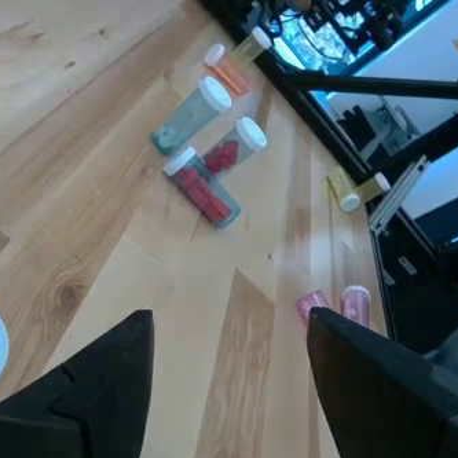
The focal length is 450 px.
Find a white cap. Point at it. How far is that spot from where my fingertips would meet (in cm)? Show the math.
Where the fingertips would meet: at (231, 330), depth ~ 11.0 cm
White cap: at (215, 94), depth ~ 30.5 cm
Ahead = object depth - fingertip depth = 30.5 - 11.0 = 19.5 cm
Right of the fingertips ~ 0.7 cm
Down from the fingertips ~ -12.8 cm
Distance = sqrt(ahead**2 + right**2 + down**2) = sqrt(19.5**2 + 0.7**2 + (-12.8)**2) = 23.3 cm
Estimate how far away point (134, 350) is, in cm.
8.2
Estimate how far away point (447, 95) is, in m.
0.63
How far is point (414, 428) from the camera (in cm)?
6.4
